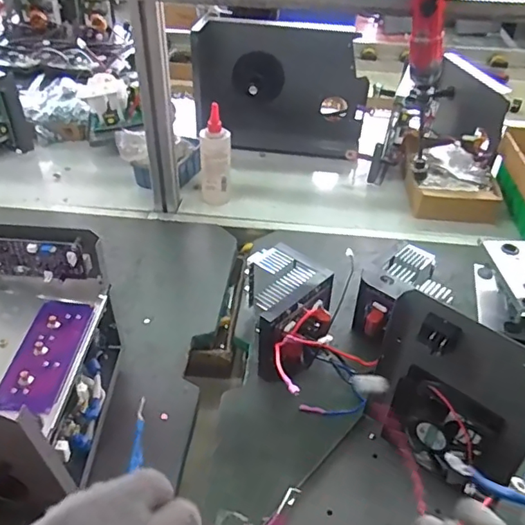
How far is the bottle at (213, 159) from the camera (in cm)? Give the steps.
Edges: (213, 101), (217, 205)
Actual size: about 18.2 cm
Size in the image = sqrt((217 - 213)^2 + (205 - 101)^2) = 104 px
Focal length: about 510 px
Depth = focal length * actual size / size in the image = 510 * 18.2 / 104 = 89.2 cm
